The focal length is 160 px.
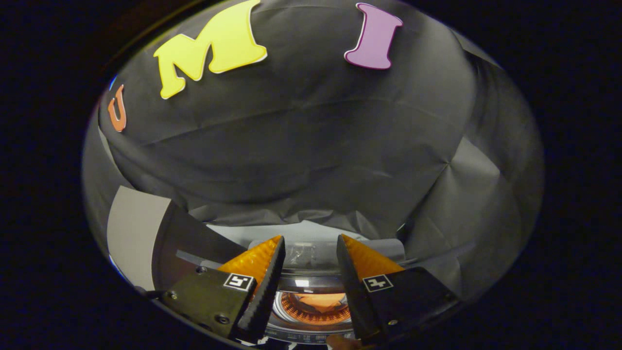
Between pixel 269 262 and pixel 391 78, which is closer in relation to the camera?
pixel 269 262

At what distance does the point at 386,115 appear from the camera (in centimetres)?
41.3

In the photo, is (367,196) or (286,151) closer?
(286,151)

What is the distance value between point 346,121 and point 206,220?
1337 millimetres

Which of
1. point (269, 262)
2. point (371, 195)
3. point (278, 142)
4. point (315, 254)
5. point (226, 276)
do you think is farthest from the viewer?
point (371, 195)

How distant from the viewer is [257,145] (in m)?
0.498

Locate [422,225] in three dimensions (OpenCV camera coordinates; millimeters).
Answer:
(477, 249, 548)

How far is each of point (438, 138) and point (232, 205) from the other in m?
1.209

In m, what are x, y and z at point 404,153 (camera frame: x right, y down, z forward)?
(0.315, -0.096, 0.484)

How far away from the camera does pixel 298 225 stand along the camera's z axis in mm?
1135

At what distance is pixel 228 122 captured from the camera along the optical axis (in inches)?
15.36

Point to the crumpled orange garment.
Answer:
(318, 305)

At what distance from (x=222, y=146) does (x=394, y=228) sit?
1.000 m

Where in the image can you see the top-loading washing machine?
[311, 284]

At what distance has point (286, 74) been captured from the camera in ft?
0.971

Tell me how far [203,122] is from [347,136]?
1.578ft

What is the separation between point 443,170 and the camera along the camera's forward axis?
16.56 inches

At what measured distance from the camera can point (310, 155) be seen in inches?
22.88

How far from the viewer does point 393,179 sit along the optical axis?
1.954 ft
